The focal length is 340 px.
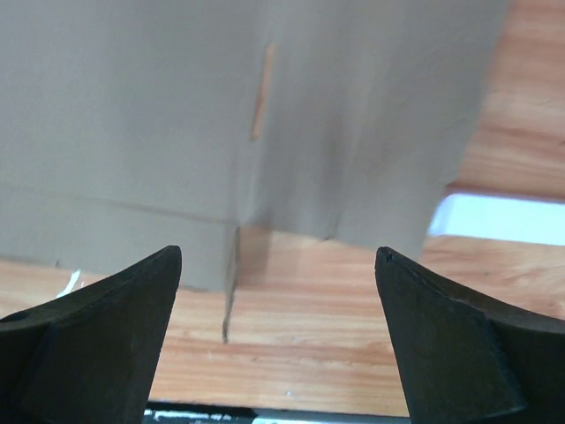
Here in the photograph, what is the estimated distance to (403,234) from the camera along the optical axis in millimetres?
252

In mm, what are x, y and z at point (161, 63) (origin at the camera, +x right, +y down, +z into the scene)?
(-73, -91, 211)

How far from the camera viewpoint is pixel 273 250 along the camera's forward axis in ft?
0.835

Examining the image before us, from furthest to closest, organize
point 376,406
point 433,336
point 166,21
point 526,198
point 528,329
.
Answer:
point 376,406
point 526,198
point 166,21
point 433,336
point 528,329

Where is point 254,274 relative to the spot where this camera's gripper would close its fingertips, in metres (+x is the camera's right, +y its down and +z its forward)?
(-0.013, 0.029, 0.112)

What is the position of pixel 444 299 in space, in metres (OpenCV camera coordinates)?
(0.043, 0.023, 0.089)

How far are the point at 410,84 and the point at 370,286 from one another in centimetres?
14.9

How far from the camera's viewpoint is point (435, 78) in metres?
0.217

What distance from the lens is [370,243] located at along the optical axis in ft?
0.834

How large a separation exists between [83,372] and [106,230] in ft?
0.614

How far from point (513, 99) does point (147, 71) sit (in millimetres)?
236

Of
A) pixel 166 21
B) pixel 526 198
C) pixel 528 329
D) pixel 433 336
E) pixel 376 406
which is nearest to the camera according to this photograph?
pixel 528 329

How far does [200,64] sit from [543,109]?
225 millimetres

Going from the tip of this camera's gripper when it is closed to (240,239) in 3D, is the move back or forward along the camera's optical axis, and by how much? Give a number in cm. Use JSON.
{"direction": "forward", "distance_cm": 10.2}

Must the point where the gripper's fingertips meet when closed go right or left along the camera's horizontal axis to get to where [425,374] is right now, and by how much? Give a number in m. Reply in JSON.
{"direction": "right", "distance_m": 0.049}

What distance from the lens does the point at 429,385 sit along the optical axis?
9.7 cm

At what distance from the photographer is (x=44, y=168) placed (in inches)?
9.06

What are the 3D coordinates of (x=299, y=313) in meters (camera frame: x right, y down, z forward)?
(0.016, 0.082, 0.273)

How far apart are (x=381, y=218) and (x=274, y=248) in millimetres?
81

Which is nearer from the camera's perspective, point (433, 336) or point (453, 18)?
point (433, 336)

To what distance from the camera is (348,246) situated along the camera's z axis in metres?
0.255

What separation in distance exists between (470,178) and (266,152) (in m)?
0.145

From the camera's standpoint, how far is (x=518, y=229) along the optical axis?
236 millimetres

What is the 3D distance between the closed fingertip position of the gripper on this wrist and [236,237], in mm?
104

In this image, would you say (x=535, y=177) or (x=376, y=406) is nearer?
(x=535, y=177)

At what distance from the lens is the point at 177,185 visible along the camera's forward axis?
0.774 ft

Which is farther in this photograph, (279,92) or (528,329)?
(279,92)
